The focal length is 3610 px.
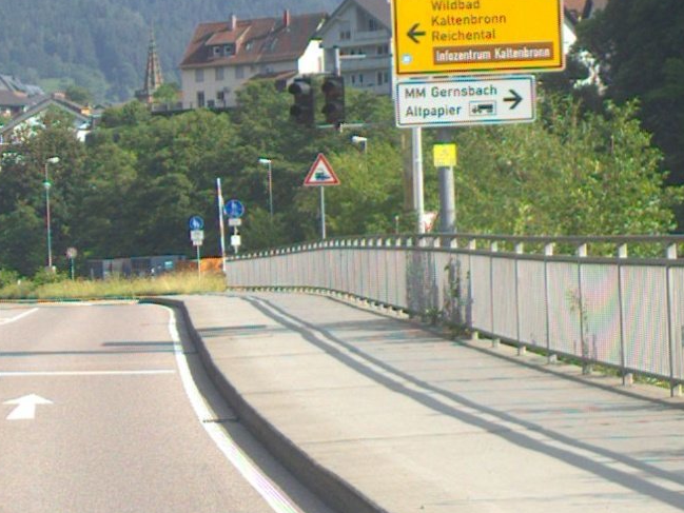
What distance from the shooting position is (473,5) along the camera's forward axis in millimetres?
47008

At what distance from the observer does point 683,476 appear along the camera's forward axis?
2036 cm

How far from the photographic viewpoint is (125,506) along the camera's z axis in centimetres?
2164

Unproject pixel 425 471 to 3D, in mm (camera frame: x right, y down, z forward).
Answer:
(502, 1281, 21781)

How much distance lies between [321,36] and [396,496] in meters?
27.6

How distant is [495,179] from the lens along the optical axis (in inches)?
1925

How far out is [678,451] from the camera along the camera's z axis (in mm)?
22322

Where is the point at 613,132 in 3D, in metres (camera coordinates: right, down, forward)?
(3.60, -1.63, 48.23)

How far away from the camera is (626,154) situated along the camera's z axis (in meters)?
48.4

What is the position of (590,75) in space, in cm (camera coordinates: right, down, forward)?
(320, -233, 4699)

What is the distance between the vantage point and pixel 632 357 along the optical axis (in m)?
30.6

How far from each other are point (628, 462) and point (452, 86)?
1008 inches

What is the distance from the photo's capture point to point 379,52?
47231mm

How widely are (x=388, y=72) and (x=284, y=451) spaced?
19912mm

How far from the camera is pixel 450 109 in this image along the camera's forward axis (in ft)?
154

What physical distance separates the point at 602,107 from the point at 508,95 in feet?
4.62
